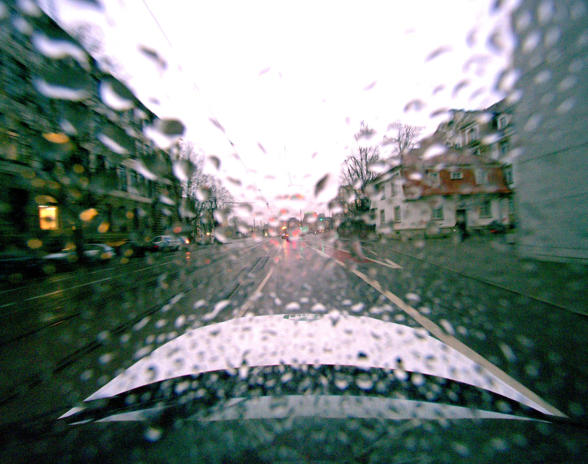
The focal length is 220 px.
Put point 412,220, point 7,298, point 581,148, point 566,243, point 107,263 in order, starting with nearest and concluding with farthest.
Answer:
point 7,298, point 581,148, point 566,243, point 107,263, point 412,220

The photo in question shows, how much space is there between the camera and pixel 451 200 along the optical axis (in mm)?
23746

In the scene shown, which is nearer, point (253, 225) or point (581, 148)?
point (581, 148)

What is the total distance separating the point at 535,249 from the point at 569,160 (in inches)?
126

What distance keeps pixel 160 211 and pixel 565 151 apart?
38.7 m

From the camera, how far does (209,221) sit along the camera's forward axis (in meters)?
41.4

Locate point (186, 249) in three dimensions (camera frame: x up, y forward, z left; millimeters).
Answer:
(-2279, 26506, 13457)

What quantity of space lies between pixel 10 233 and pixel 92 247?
5663 mm

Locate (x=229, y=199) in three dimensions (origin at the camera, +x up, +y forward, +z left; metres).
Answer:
(5.71, 41.35, 12.89)

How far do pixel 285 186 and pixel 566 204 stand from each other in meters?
27.2

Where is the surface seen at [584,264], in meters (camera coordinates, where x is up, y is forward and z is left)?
(-1.07, 6.99, -9.08)

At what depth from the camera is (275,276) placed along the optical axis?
7.51m

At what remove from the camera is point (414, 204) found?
77.1 ft

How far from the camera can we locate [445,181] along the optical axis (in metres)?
23.9

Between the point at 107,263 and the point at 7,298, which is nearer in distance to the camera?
the point at 7,298

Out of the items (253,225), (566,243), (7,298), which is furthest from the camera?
(253,225)

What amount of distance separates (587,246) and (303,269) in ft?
30.1

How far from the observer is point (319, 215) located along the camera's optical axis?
41481 millimetres

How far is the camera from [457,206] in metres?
23.8

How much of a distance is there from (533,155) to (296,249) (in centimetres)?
4857

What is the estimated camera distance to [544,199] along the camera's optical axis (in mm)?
8015

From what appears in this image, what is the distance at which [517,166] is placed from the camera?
888cm

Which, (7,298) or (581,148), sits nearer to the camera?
(7,298)
